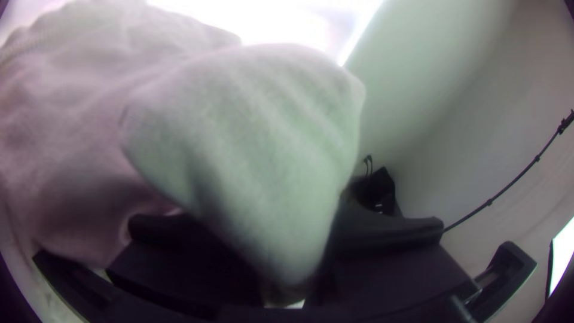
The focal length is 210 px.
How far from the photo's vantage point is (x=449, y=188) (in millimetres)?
954

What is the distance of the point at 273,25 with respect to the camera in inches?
20.32

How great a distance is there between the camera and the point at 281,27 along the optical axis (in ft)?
1.722

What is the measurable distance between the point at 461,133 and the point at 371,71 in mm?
847

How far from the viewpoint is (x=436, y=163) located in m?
1.094

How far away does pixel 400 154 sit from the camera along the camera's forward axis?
53.53 inches

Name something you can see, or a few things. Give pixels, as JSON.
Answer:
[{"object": "beige cloth", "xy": [258, 138]}]

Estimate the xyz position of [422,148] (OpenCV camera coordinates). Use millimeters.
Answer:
(948, 81, 1222)

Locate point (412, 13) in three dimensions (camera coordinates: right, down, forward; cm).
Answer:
(43.9, -43.6, 52.8)

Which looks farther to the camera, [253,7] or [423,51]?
[423,51]

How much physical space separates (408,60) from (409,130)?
22.01 inches

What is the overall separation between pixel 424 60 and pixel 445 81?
0.945 feet

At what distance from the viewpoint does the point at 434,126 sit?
115.2 centimetres

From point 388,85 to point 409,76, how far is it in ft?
0.404

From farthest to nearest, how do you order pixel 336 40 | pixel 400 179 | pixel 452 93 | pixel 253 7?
pixel 400 179, pixel 452 93, pixel 336 40, pixel 253 7

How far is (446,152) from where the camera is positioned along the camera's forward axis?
1033mm

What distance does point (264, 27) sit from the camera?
0.516 metres

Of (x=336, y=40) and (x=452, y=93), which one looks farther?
(x=452, y=93)
